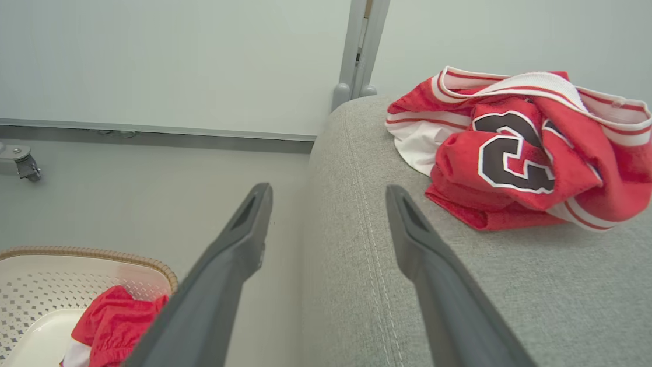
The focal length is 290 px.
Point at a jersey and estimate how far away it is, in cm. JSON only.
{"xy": [529, 144], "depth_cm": 20.3}
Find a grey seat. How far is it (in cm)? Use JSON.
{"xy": [586, 289], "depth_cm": 19.0}
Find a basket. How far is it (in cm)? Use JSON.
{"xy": [21, 296], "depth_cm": 40.1}
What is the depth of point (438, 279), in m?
0.071
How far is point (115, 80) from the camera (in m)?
0.661
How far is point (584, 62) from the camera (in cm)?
67.8
